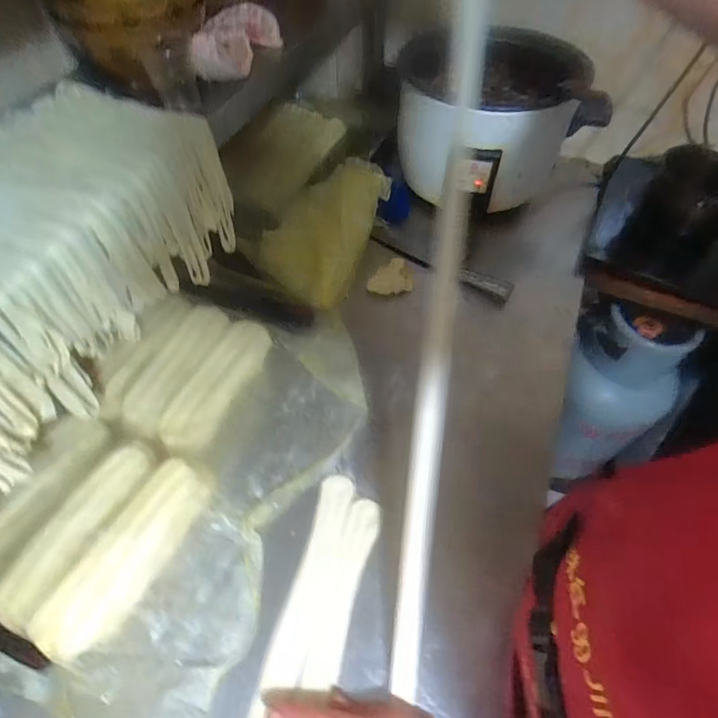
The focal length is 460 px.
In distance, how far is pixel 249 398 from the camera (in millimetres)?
652

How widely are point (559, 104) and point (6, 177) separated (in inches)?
29.43

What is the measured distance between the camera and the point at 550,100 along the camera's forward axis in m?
0.707

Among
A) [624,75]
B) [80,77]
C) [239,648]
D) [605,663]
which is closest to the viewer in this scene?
[605,663]

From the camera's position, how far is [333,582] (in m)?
0.534

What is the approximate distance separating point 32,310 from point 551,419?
0.675 meters

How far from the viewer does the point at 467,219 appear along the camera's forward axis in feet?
2.829

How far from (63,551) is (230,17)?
73.1 cm

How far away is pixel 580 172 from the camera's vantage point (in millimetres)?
958

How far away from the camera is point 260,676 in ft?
1.576

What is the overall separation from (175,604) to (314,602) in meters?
0.154

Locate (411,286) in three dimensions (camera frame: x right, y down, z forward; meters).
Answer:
(0.090, -0.125, 0.791)

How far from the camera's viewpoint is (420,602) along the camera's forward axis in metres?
0.529

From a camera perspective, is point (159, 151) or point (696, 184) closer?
point (159, 151)

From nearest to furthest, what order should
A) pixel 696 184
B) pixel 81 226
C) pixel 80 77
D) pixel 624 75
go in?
pixel 81 226
pixel 80 77
pixel 696 184
pixel 624 75

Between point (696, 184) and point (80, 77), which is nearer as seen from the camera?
point (80, 77)

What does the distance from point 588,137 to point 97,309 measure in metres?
0.978

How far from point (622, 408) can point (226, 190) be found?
989 mm

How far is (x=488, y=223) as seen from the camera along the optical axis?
896 millimetres

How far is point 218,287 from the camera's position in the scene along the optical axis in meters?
0.735

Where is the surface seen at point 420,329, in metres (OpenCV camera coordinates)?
(0.099, -0.048, 0.749)

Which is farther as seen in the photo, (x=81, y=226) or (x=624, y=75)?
(x=624, y=75)

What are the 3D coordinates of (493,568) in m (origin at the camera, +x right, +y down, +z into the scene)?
(0.159, 0.247, 0.552)
